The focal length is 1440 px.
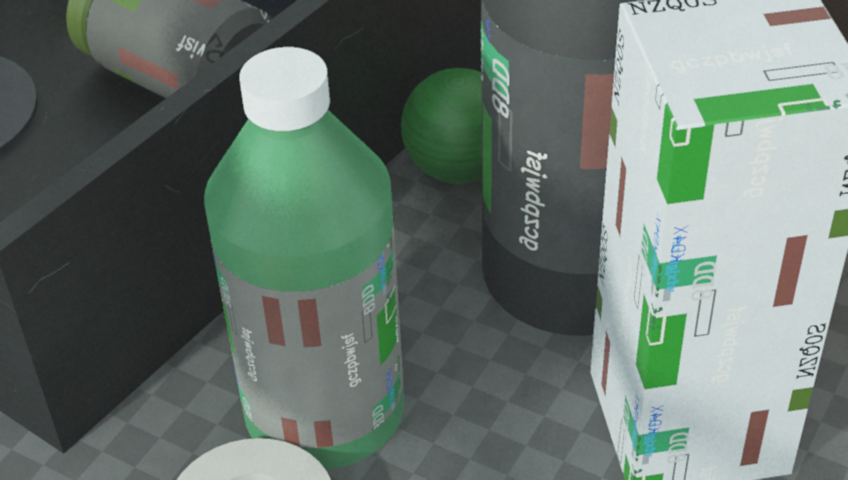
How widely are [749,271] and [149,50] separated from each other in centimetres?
35.9

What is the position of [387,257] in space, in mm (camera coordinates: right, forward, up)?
(-14, 542, -7)

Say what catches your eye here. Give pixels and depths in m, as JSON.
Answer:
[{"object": "bottle", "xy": [307, 267], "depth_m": 0.515}]

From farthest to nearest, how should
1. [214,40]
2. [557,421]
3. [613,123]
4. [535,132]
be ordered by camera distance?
1. [214,40]
2. [557,421]
3. [535,132]
4. [613,123]

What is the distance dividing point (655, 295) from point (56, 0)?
0.479 m

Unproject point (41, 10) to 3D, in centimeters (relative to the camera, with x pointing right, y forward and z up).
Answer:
(-22.2, 83.5, 13.3)

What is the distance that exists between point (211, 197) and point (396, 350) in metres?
0.107

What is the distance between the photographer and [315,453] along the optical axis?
591 millimetres

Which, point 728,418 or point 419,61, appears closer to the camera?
point 728,418

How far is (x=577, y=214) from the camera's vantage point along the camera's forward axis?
595 millimetres

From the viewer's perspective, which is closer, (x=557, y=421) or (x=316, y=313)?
(x=316, y=313)

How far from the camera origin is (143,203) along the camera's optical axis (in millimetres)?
583

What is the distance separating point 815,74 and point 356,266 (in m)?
0.175

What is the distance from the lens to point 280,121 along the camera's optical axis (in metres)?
0.493

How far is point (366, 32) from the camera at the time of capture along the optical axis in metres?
0.668

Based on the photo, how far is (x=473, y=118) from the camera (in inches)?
26.87

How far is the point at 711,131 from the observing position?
44.9 cm

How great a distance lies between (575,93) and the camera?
551 mm
